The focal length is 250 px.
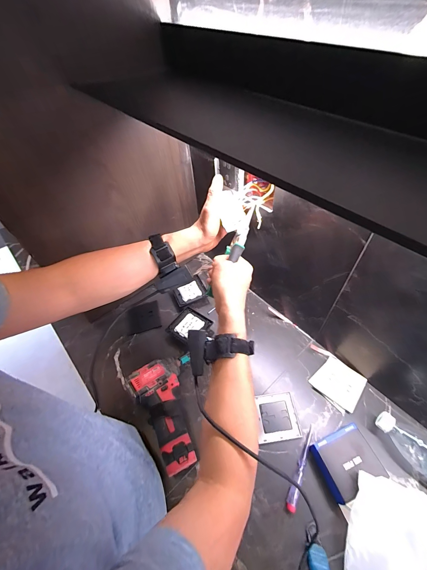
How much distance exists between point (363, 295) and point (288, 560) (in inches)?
16.81

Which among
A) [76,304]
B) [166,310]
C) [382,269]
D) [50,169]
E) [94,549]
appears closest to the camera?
[94,549]

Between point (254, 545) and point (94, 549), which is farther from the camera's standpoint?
point (254, 545)

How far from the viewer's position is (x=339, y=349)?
0.545 m

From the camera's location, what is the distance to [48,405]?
0.301m

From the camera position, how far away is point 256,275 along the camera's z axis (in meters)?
0.626

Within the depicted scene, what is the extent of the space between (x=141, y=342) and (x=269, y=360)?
12.35 inches

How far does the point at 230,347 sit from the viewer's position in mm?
358

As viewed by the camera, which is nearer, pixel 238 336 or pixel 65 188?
pixel 238 336

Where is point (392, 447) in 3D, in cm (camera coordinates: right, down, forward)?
(33.5, 30.4, 43.2)

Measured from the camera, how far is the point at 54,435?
0.280 meters

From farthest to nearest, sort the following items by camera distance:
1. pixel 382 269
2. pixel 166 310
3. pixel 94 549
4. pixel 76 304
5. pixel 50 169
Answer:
pixel 166 310
pixel 50 169
pixel 76 304
pixel 382 269
pixel 94 549

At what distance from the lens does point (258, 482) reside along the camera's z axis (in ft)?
1.423

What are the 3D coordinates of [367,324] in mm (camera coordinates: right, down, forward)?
(282, 72, 429)

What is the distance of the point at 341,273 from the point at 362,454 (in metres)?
0.315

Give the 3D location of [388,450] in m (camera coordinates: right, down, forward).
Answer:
(0.330, 0.313, 0.438)

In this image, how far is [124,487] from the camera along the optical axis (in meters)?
0.357

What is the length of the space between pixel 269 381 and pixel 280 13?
590 mm

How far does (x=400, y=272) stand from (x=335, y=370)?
289 millimetres

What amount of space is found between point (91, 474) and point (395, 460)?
507 millimetres

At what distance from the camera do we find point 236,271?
1.399ft

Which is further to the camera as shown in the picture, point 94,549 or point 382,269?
point 382,269

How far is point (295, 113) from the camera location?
302 millimetres
